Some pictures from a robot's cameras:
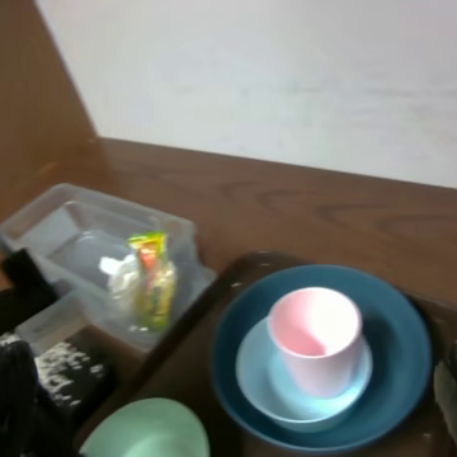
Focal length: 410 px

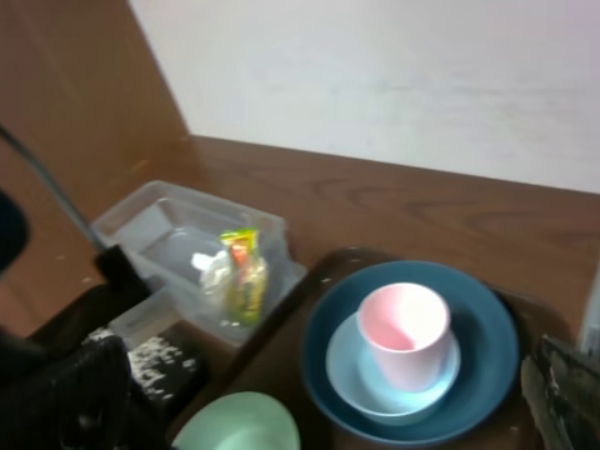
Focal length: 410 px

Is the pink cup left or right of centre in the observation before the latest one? Right
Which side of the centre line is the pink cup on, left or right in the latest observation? Right
